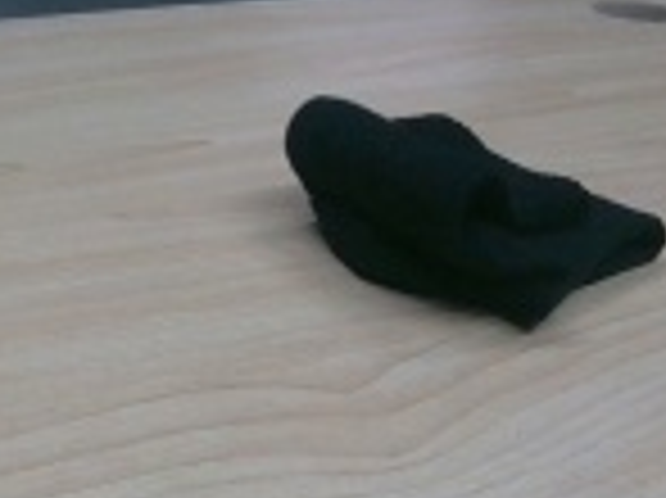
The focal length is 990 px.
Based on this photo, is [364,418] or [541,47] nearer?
[364,418]

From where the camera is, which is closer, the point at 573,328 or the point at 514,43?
the point at 573,328

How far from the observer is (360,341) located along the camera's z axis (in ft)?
0.852

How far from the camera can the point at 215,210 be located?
32.4cm

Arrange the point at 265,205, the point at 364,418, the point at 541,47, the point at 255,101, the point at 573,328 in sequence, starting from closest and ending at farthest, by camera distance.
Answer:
the point at 364,418, the point at 573,328, the point at 265,205, the point at 255,101, the point at 541,47

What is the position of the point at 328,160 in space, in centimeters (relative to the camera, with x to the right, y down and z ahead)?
(-0.3, -2.5, 29.7)

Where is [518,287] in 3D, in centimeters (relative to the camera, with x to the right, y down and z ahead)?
(4.7, 1.1, 27.2)

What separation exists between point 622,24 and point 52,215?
391 millimetres

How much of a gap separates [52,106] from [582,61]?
262 mm

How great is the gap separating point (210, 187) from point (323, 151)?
0.058m

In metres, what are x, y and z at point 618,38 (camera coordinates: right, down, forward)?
(0.144, -0.108, 0.567)

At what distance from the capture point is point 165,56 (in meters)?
0.478

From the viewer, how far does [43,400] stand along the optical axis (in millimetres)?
220

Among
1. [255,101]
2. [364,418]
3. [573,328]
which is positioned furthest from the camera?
[255,101]

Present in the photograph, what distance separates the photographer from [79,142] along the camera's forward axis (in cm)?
36.8

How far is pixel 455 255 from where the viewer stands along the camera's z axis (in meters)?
0.270

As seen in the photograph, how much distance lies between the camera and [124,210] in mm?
317

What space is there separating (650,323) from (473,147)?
0.081m

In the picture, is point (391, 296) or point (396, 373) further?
point (391, 296)

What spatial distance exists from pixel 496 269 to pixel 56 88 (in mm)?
237

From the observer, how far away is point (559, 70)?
500 millimetres

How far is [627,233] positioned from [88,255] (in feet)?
0.512

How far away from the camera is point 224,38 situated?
20.18 inches
